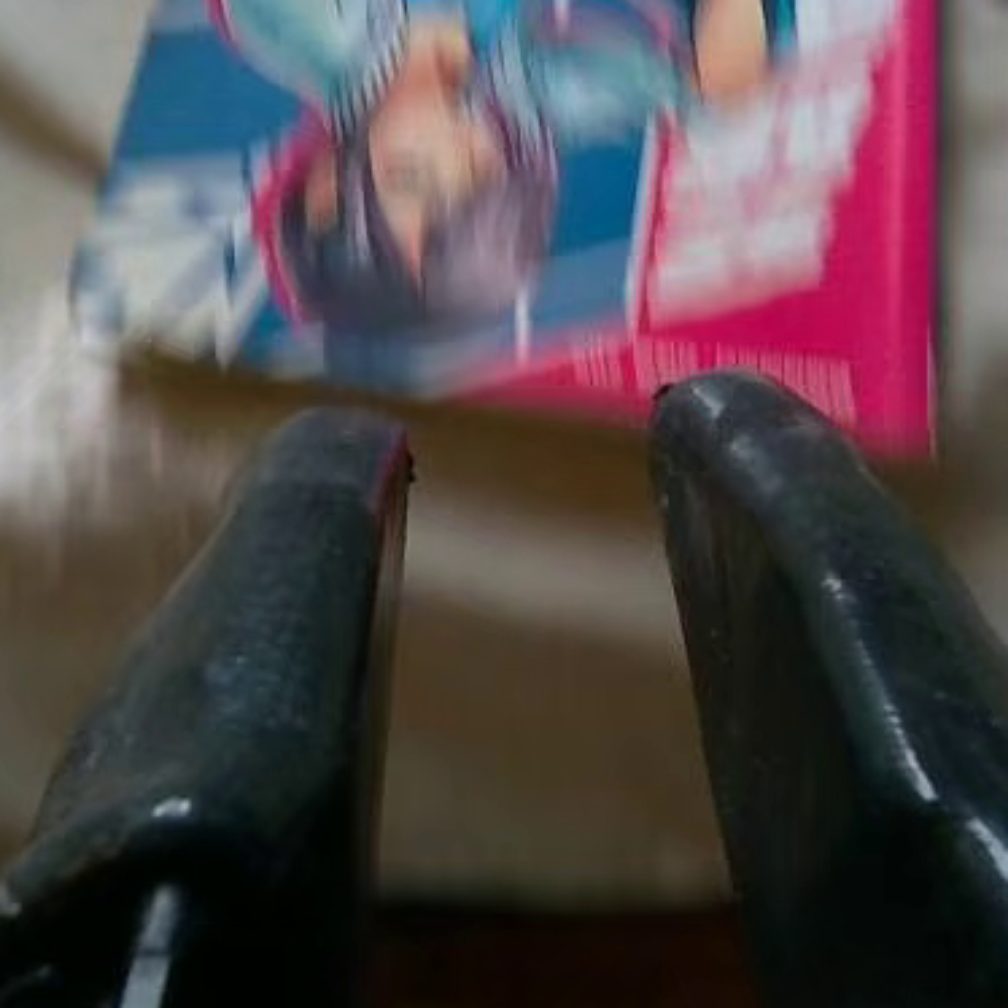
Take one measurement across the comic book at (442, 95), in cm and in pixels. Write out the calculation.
Physical size ≈ 15.0 cm
Edges: (130, 95), (933, 95)
Size in the image = 933 − 130 = 803 px
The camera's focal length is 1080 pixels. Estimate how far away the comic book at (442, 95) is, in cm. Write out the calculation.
Distance from the camera = focal length × physical size ÷ size in the image = 1080 × 15.0 ÷ 803 = 20.2 cm
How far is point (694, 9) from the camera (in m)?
0.20
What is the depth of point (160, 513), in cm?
18.9
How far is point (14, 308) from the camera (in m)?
0.20
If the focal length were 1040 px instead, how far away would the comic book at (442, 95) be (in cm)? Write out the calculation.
Distance from the camera = focal length × physical size ÷ size in the image = 1040 × 15.0 ÷ 803 = 19.4 cm
